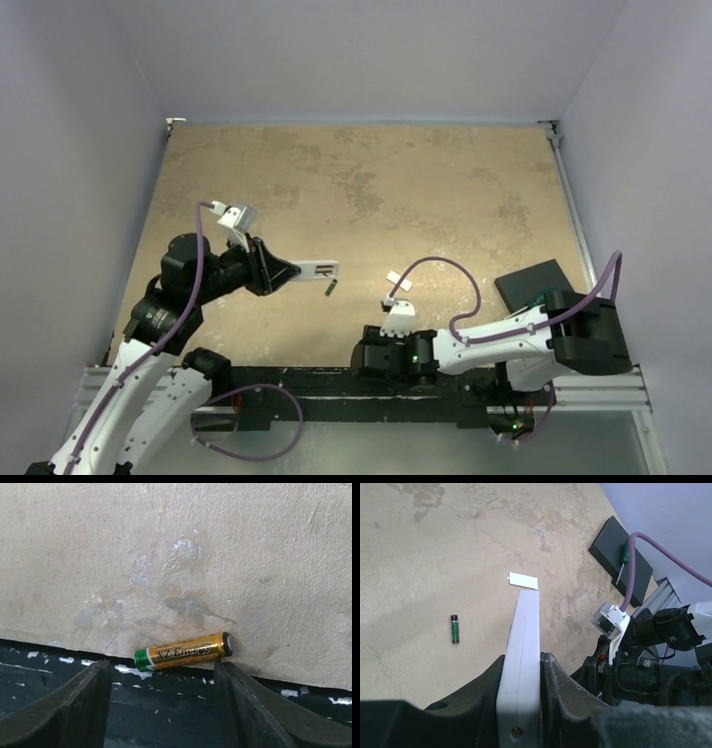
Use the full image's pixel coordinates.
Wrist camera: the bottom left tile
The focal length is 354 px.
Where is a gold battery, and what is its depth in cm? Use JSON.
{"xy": [183, 651], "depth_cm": 15.0}
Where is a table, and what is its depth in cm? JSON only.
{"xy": [60, 531], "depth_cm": 15.7}
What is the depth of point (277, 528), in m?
0.129
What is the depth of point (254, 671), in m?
0.150
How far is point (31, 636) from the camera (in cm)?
18.1
